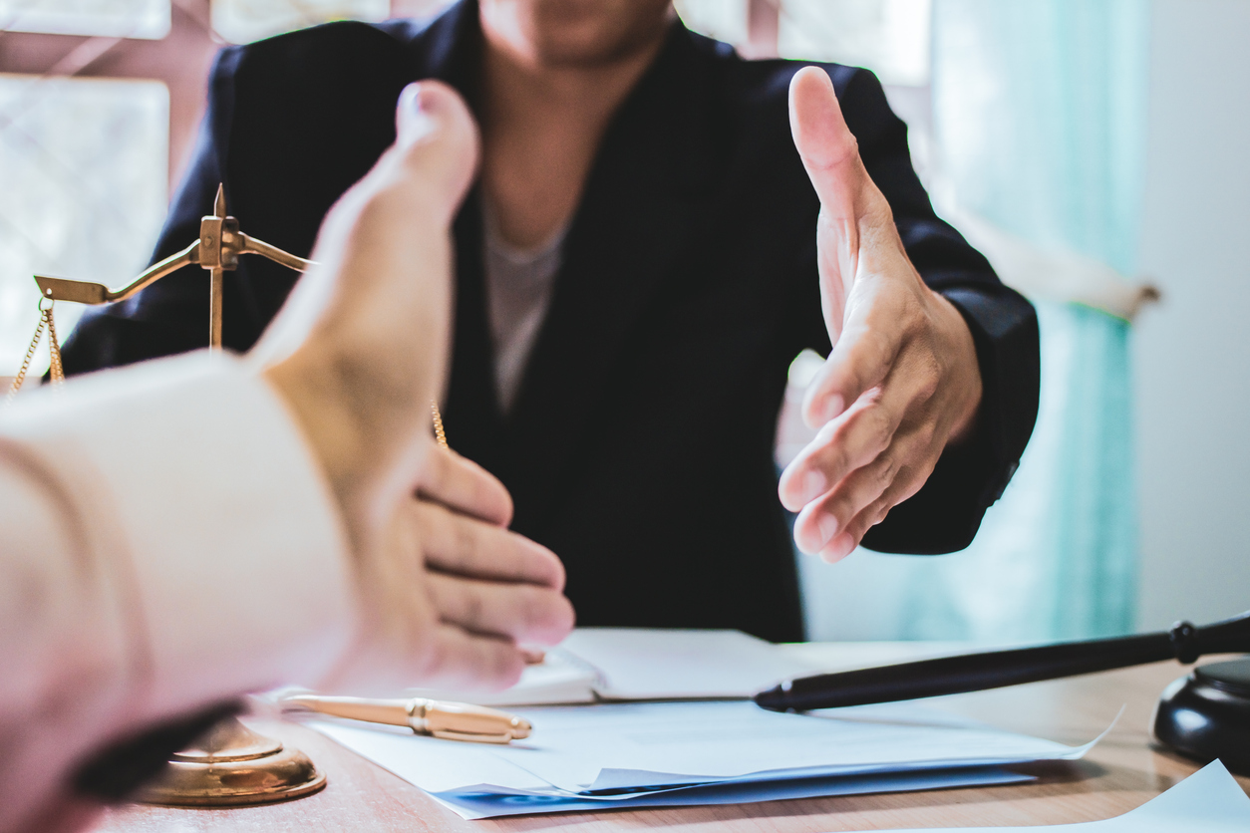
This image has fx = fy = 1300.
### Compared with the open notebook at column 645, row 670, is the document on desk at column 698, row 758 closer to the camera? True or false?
true

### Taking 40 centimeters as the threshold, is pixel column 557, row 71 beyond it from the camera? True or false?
true

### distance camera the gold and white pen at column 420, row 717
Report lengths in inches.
20 inches

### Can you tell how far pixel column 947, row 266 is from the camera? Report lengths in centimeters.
76 centimeters

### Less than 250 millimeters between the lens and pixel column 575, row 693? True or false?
false

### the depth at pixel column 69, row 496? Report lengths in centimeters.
27 centimeters

